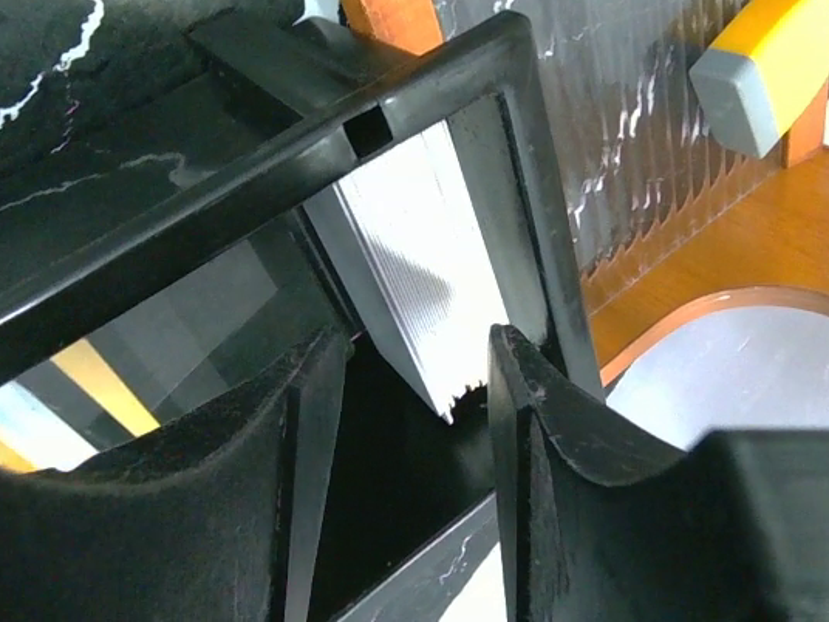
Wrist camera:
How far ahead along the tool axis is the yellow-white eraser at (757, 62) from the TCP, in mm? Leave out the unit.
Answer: 109
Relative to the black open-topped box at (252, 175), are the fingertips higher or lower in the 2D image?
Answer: lower
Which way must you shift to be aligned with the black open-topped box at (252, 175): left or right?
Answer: left
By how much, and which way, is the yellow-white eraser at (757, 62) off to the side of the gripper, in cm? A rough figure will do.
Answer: 11 right
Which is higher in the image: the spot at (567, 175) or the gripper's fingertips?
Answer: the spot at (567, 175)
